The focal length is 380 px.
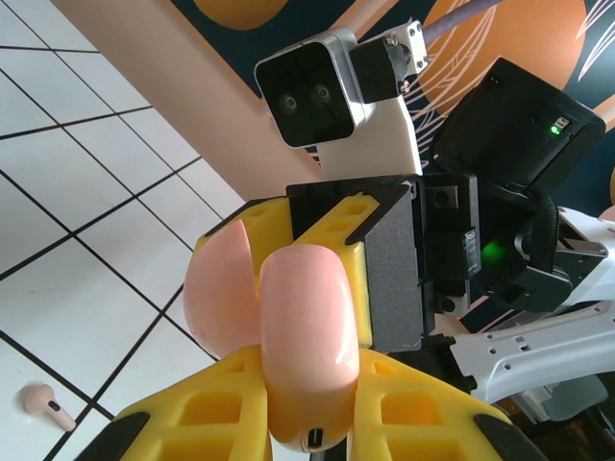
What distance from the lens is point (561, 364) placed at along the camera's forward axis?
353 millimetres

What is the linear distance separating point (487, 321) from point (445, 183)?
63.6cm

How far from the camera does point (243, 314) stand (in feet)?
0.355

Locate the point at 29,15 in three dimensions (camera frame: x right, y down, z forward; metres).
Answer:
(-0.339, -0.266, 0.462)

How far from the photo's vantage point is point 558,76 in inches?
21.46

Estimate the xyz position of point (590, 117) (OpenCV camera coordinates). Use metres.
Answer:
(0.142, -0.057, 0.187)

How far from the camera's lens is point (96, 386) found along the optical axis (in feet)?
0.840

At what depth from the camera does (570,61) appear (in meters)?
0.537

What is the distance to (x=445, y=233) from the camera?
0.491 feet

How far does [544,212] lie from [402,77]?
12.8 centimetres

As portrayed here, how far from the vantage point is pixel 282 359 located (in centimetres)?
7.1

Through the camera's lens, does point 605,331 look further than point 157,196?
No

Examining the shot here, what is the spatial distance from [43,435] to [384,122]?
10.01 inches

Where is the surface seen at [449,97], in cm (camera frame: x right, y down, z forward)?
(21.7, -20.5, 57.2)

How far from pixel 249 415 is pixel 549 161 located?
20.6cm

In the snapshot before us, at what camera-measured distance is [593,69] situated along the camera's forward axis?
1.763ft

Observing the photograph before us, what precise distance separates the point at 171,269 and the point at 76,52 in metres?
0.337

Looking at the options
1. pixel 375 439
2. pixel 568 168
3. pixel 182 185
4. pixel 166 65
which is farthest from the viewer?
pixel 166 65

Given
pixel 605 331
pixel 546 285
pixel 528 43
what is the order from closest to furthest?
pixel 546 285 < pixel 605 331 < pixel 528 43

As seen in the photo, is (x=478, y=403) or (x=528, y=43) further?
(x=528, y=43)

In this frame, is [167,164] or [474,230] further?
[167,164]

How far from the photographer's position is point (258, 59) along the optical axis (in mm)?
590

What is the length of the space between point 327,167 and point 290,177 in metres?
0.471
